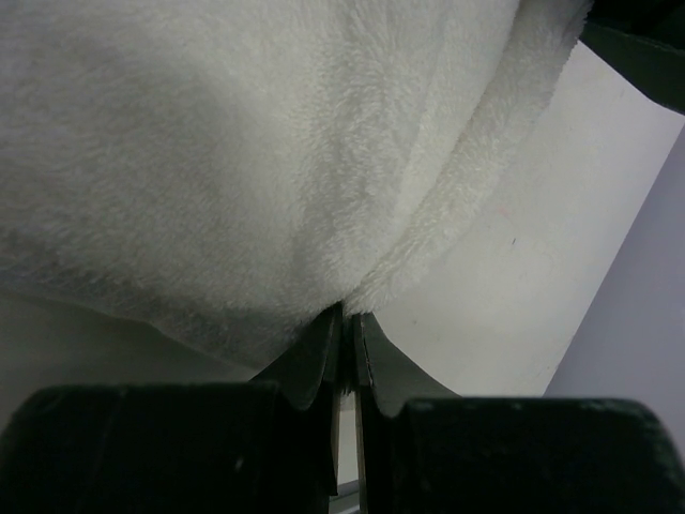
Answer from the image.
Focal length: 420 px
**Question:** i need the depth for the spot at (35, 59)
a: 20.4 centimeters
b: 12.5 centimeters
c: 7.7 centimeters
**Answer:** c

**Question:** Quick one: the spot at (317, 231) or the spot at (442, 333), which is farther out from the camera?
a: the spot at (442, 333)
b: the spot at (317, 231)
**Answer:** a

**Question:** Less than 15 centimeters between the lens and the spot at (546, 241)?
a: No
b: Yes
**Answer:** a

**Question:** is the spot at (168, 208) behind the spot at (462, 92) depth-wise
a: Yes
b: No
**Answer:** b

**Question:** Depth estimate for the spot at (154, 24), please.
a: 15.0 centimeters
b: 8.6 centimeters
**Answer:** b

